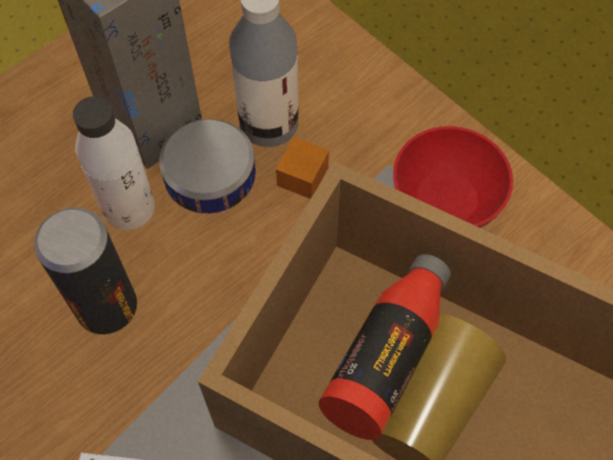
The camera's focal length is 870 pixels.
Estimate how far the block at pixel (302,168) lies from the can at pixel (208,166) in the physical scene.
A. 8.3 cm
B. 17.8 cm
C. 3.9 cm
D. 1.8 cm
A. 8.3 cm

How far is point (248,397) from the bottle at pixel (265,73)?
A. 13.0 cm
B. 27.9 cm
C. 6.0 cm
B. 27.9 cm

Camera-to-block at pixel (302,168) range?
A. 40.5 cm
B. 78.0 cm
B. 78.0 cm

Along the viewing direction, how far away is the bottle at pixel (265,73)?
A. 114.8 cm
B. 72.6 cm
B. 72.6 cm

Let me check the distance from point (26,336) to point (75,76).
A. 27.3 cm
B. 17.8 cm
A. 27.3 cm

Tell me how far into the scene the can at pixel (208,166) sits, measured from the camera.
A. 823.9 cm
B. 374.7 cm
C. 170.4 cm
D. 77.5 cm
D. 77.5 cm

